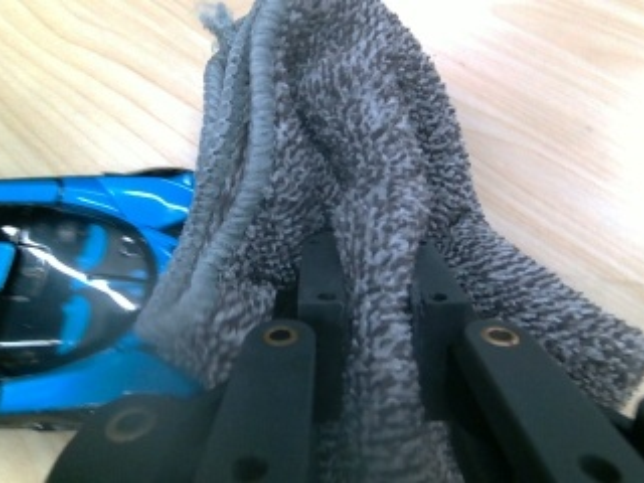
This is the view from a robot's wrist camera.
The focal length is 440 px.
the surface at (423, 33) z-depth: 17.4 centimetres
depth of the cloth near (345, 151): 9.4 centimetres
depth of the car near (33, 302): 9.9 centimetres
